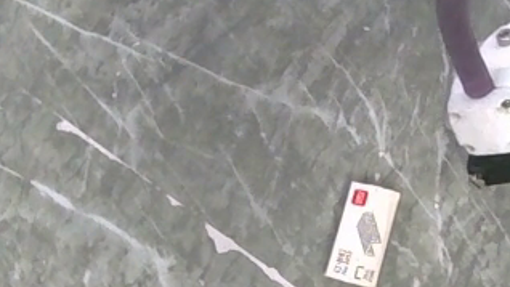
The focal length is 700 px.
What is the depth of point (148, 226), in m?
0.409
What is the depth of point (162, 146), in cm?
41.2
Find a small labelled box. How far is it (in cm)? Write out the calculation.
Pixel: (371, 202)
Edges: (350, 283), (376, 186)
Span in the image = sqrt((376 - 350)**2 + (283 - 186)**2) = 100 px
Actual span ~ 5.4 cm
Distance = focal length * actual span / span in the image = 700 * 5.4 / 100 = 37.8 cm
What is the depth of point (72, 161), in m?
0.418
